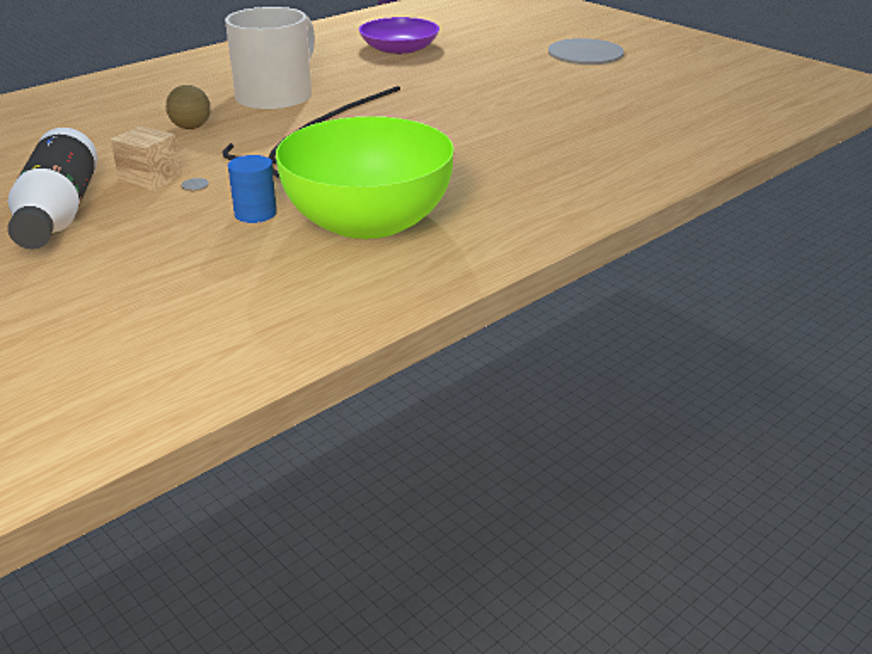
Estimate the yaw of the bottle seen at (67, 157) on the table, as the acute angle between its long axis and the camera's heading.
Around 7°
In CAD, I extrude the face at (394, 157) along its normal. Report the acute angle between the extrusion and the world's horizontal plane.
Around 27°
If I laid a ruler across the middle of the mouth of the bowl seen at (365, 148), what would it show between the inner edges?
Around 13.7 centimetres
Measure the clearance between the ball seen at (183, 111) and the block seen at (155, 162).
Around 7.4 centimetres
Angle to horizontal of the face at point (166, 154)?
Around 90°
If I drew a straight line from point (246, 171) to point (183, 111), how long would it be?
Around 20.5 centimetres
